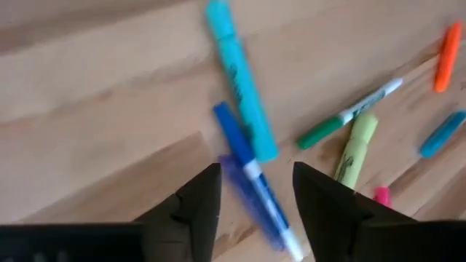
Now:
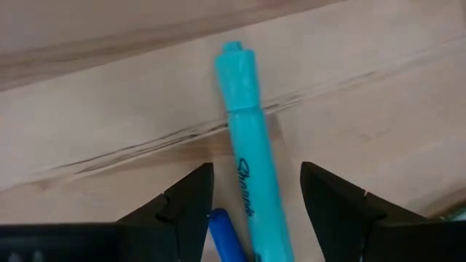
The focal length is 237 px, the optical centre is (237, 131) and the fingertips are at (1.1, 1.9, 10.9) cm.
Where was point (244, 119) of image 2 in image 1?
[228, 43]
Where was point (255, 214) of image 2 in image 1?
[243, 98]
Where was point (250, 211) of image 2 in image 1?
[240, 98]
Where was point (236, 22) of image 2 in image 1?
out of view
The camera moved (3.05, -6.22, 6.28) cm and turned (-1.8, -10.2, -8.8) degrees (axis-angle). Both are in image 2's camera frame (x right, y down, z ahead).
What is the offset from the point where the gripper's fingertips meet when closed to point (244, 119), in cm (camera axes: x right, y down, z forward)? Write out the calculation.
Match in image 1: (228, 43)
Lens distortion: small
Without the rotation = (228, 43) rotated by (1.8, 10.2, 8.8) degrees = (285, 36)
Parallax in y = 36 - 119 = -83 px
Pixels from centre = 36 - 131 = -95 px
Depth = (focal length * move down - pixels from centre * move ahead) / parallax = (237 * (-6.22) - (-95) * 6.28) / (-83) = (-1474.14 - (-596.6)) / (-83) = -877.54 / (-83) = 10.6 cm
Right of the camera = (x - centre x) * depth / focal length = (244 - 237) * 10.6 / 237 = 0.3 cm
Down from the camera = (y - centre y) * depth / focal length = (119 - 131) * 10.6 / 237 = -0.5 cm
From the fingertips = (right, down, depth) - fingertips = (0.3, -0.5, 10.6) - (1.1, 1.9, 10.9) = (-0.8, -2.4, -0.3) cm
Would the fingertips close on that exact spot? no
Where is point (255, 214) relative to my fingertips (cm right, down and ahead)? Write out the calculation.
Match in image 1: (243, 98)
Lens distortion: small
Without the rotation = (243, 98) rotated by (1.8, 10.2, 8.8) degrees = (292, 94)
Parallax in y = 94 - 214 = -120 px
Pixels from centre = 94 - 131 = -37 px
Depth = (focal length * move down - pixels from centre * move ahead) / parallax = (237 * (-6.22) - (-37) * 6.28) / (-120) = (-1474.14 - (-232.36)) / (-120) = -1241.78 / (-120) = 10.3 cm
Right of the camera = (x - centre x) * depth / focal length = (255 - 237) * 10.3 / 237 = 0.8 cm
Down from the camera = (y - centre y) * depth / focal length = (214 - 131) * 10.3 / 237 = 3.6 cm
From the fingertips = (right, down, depth) - fingertips = (0.8, 3.6, 10.3) - (1.1, 1.9, 10.9) = (-0.3, 1.7, -0.6) cm
Would the fingertips close on that exact spot? maybe
